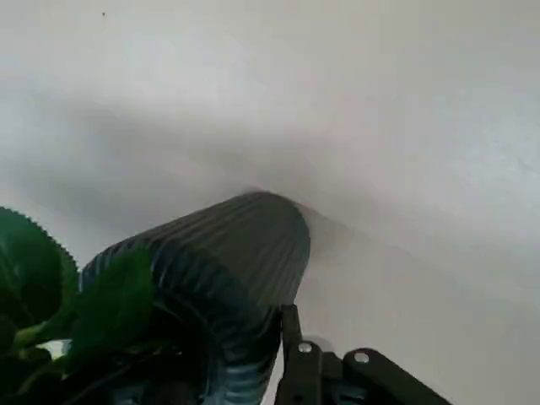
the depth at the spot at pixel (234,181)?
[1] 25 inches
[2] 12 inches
[2] 12 inches
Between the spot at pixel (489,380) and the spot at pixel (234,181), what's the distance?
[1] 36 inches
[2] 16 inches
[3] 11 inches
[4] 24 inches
[3] 11 inches
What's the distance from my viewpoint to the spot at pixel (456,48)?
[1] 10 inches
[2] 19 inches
[1] 10 inches
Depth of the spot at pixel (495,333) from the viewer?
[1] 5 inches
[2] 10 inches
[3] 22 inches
[2] 10 inches
